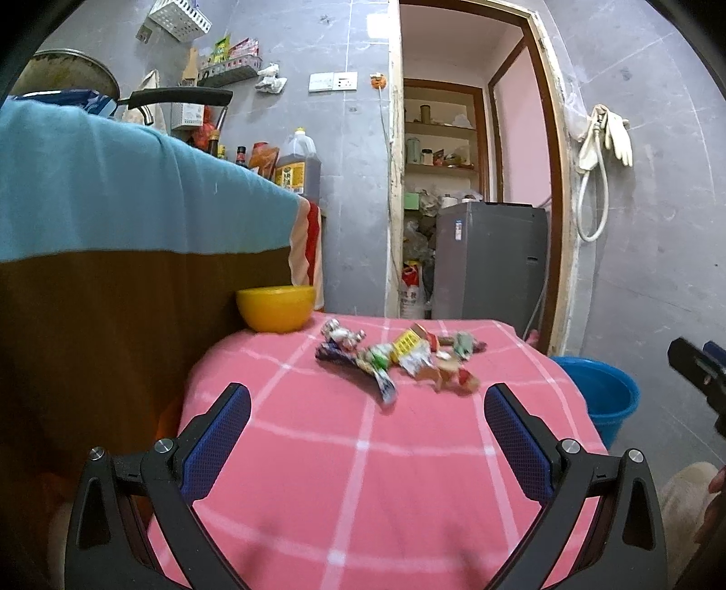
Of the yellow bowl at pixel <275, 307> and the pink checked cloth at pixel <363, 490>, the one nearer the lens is the pink checked cloth.
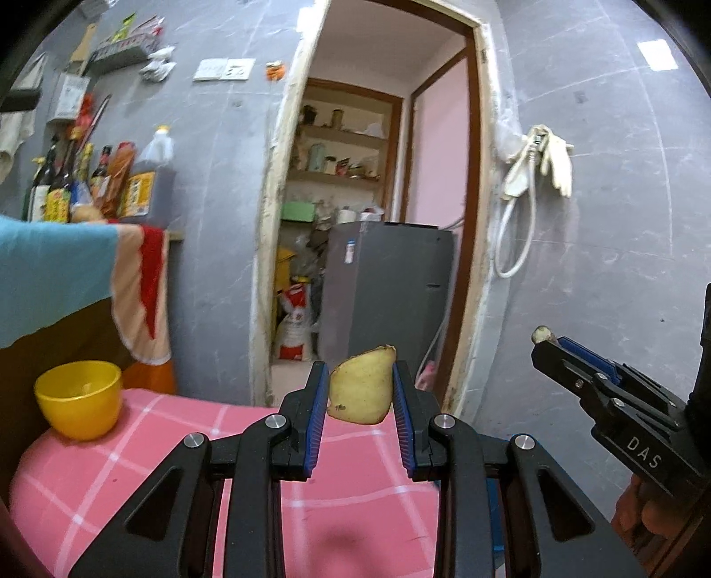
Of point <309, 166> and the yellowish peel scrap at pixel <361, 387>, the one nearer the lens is the yellowish peel scrap at pixel <361, 387>.
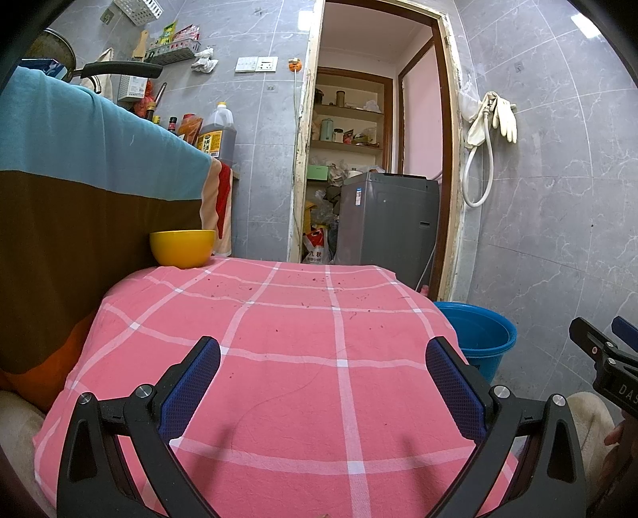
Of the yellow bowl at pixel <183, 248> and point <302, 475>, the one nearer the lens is point <302, 475>.
